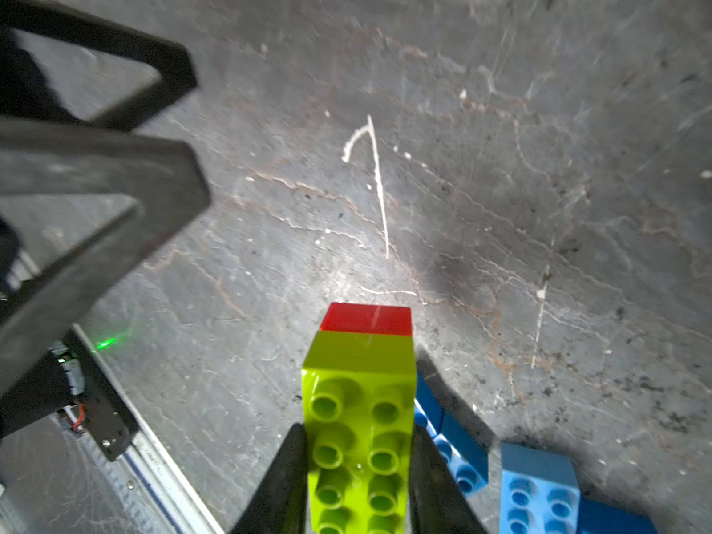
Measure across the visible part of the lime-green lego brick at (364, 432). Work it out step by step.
Real span ~ 3.0 cm
Edges: (307, 432), (411, 432)
Span in the image = 411 - 307 = 104 px
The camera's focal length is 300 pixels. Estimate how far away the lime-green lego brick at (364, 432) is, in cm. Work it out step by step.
Depth = focal length * real span / span in the image = 300 * 3.0 / 104 = 8.7 cm
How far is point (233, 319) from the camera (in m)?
0.22
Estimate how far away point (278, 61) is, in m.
0.17
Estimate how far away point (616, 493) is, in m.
0.15
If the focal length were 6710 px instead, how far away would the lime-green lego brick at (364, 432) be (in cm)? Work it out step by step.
Depth = focal length * real span / span in the image = 6710 * 3.0 / 104 = 193.6 cm
